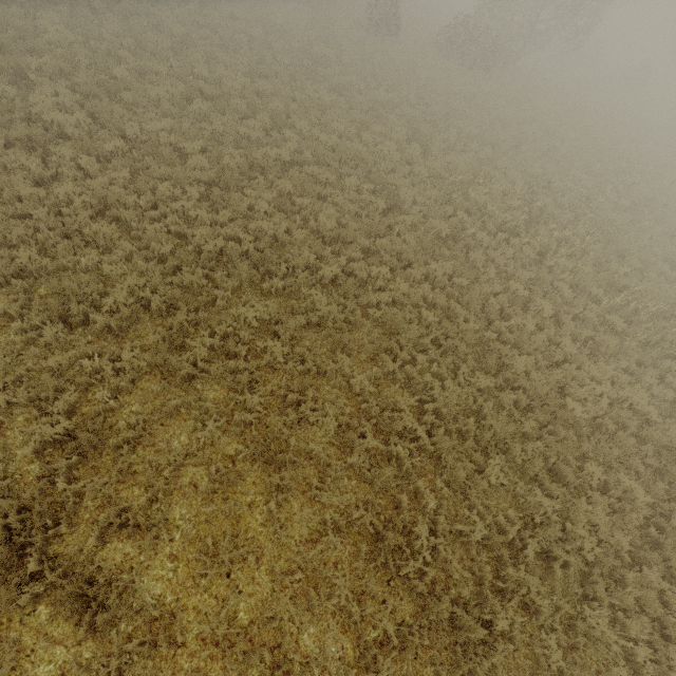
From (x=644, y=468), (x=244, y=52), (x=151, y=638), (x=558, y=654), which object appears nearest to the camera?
(x=151, y=638)

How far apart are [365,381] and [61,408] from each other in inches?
204

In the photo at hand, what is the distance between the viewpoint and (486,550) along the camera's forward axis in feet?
20.0

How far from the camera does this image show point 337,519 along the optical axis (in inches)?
217

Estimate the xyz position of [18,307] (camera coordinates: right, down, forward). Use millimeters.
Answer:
(-5964, -562, 6309)

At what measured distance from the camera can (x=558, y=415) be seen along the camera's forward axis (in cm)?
778

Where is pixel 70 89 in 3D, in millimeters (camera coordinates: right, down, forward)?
(-8931, -8297, 11273)

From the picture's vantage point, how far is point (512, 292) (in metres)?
10.4

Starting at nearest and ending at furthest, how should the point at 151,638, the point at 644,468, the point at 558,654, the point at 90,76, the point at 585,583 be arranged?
the point at 151,638, the point at 558,654, the point at 585,583, the point at 644,468, the point at 90,76

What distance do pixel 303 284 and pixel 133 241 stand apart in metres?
4.27

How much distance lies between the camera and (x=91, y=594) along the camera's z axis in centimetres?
425

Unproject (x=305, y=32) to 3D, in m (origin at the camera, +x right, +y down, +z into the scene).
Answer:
(-2.06, -19.54, 21.59)

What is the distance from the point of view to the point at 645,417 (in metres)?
8.70

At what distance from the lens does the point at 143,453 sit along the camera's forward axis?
18.4 feet

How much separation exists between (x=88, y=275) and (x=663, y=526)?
1310 cm

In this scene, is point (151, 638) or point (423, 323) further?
point (423, 323)

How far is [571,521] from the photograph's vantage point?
20.9ft

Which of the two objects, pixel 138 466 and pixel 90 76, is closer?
pixel 138 466

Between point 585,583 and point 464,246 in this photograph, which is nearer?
point 585,583

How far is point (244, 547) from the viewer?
514 cm

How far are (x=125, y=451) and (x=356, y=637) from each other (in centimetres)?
437

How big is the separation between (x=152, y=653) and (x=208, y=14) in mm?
27304

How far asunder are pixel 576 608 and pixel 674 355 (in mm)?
8784
